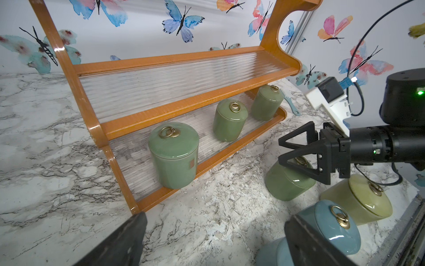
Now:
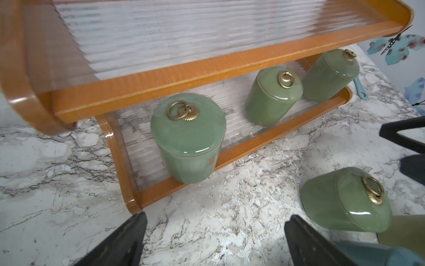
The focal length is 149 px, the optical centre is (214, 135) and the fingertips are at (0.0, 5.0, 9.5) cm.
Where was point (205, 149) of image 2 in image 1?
[186, 153]
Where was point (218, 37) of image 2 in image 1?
[187, 86]
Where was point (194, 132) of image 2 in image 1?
[178, 144]
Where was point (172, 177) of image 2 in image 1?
[163, 187]
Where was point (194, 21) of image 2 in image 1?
[168, 77]
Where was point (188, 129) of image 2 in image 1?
[174, 143]
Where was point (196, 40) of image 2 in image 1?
[171, 89]
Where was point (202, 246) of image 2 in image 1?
[194, 237]
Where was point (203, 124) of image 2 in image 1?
[184, 139]
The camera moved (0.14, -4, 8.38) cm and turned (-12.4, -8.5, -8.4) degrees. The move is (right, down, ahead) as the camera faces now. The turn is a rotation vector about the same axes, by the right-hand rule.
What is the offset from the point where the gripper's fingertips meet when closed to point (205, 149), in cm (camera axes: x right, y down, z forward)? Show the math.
In image 1: (186, 153)
Lens distortion: small
Without the rotation = (186, 153) rotated by (12.4, 8.5, 8.4) degrees = (209, 118)
Parallax in y = 118 − 149 = -31 px
Pixels from centre = 118 − 135 = -17 px
Depth = (focal length × move down − pixels from centre × move ahead) ÷ parallax = (149 × (-4) − (-17) × 8.38) ÷ (-31) = (-596 − (-142.46)) ÷ (-31) = -453.54 ÷ (-31) = 14.6 cm
Right of the camera = (x − centre x) × depth ÷ focal length = (205 − 214) × 14.6 ÷ 149 = -0.9 cm
Down from the camera = (y − centre y) × depth ÷ focal length = (149 − 135) × 14.6 ÷ 149 = 1.4 cm
From the fingertips = (right, down, depth) − fingertips = (-0.9, 1.4, 14.6) − (0.0, 5.0, 9.5) = (-0.9, -3.6, 5.1) cm
Between the fingers? no
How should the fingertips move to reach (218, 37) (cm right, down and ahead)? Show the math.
In image 1: (187, 86)
Lens distortion: small, but non-square pixels can throw off triangulation
Depth ≈ 15.6 cm
Right of the camera ≈ 0.4 cm
Down from the camera ≈ -9.6 cm
From the fingertips = (right, down, depth) − fingertips = (0.4, -9.6, 15.6) − (0.0, 5.0, 9.5) = (0.4, -14.6, 6.1) cm
Between the fingers? no
